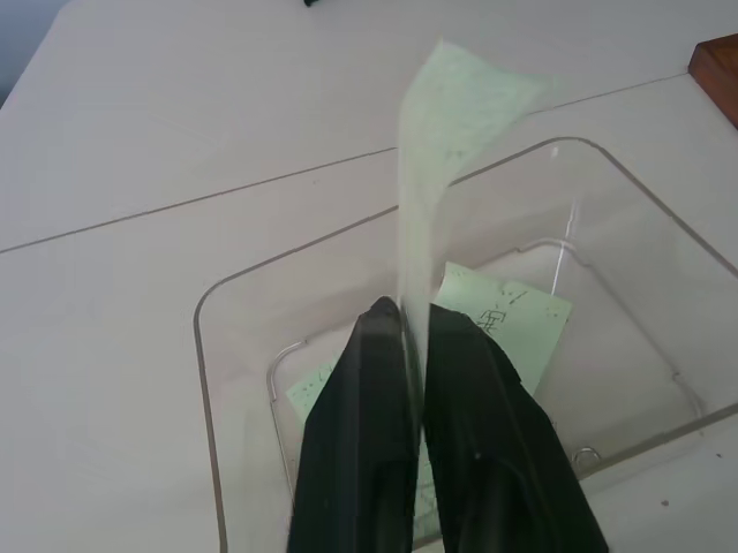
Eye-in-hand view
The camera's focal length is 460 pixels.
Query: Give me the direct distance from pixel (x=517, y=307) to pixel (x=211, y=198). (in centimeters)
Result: 20.0cm
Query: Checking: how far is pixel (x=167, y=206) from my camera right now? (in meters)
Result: 0.297m
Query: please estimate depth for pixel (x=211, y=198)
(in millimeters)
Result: 289mm
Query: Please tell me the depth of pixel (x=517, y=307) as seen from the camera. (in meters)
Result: 0.190m
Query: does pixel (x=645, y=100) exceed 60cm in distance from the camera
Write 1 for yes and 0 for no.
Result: 0
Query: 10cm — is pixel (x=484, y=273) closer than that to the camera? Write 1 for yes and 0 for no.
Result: 0
